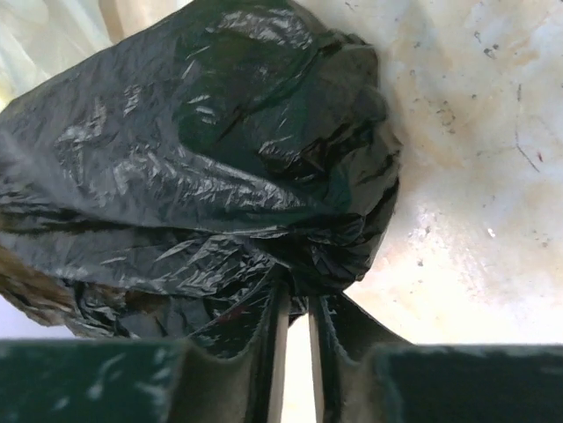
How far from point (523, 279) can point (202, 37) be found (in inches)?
6.02

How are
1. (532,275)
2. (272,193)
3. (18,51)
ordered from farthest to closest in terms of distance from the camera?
(18,51) > (532,275) > (272,193)

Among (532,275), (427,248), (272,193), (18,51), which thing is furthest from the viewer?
(18,51)

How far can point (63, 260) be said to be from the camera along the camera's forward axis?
172 millimetres

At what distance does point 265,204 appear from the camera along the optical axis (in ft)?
0.39

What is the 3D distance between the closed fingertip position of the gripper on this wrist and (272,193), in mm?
42

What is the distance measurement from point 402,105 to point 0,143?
18.0 centimetres

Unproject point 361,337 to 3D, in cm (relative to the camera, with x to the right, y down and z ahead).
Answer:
(1.6, 2.6, 7.6)

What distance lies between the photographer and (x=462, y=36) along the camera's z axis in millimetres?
133

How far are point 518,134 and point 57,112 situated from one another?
0.605 ft

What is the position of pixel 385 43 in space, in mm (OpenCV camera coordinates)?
(43, -69, 153)

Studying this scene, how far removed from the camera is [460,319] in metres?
0.17

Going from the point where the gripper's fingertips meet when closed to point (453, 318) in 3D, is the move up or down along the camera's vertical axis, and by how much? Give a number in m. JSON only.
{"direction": "down", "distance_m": 0.028}

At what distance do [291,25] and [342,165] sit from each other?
54mm

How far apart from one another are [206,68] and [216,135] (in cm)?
2.6

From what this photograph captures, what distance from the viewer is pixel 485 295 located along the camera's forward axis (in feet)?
0.51

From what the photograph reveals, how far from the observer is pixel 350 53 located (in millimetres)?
138

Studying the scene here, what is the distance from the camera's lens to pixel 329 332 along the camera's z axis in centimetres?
7.9

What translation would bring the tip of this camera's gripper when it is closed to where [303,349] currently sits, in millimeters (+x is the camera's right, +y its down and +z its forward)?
(8, 72, 107)

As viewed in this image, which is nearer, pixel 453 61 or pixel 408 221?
pixel 453 61

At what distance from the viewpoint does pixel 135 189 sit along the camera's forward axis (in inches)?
5.59

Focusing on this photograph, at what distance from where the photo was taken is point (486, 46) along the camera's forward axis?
5.04 inches

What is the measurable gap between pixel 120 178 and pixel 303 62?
79mm

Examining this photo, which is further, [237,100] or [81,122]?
[81,122]

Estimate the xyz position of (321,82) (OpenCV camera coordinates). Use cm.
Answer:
(1.4, -4.3, 12.7)

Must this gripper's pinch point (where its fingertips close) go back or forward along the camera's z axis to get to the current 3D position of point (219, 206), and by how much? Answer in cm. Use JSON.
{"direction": "back", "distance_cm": 2.2}

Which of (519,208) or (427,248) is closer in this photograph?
(519,208)
